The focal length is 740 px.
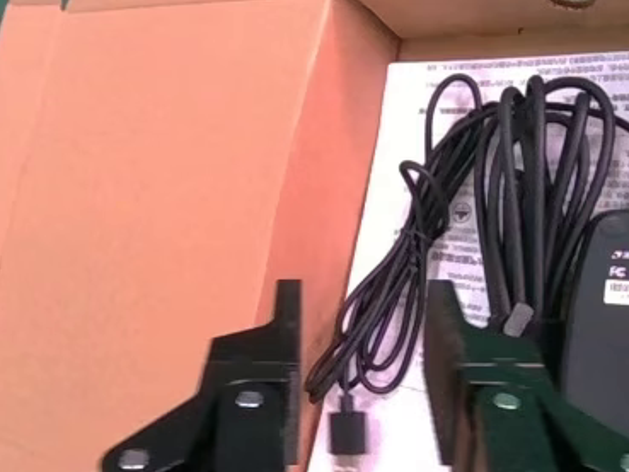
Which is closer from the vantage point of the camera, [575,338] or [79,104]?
[575,338]

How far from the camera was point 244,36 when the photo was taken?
312 millimetres

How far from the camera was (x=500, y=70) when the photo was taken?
28.3 cm

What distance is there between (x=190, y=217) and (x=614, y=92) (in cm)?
17.2

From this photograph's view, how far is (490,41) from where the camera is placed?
11.35 inches

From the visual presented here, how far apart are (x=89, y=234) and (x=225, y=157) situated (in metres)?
0.091

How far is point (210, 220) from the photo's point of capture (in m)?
0.309

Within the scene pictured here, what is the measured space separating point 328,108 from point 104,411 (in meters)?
0.168

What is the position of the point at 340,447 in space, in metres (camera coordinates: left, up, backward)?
(-0.010, -0.084, -0.290)

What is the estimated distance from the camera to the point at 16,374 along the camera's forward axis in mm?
375

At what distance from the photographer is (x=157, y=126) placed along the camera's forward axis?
13.30 inches

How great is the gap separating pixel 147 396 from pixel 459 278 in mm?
143

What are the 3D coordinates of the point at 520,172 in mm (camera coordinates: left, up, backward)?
(-71, 21, -257)

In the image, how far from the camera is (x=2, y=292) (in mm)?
393

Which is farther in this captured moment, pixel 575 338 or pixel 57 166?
pixel 57 166

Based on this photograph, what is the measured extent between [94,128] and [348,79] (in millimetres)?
137

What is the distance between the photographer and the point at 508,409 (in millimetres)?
117

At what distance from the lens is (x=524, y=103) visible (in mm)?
261

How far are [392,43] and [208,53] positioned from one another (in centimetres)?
7.8

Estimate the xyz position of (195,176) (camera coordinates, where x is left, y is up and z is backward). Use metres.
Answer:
(0.050, 0.025, -0.318)
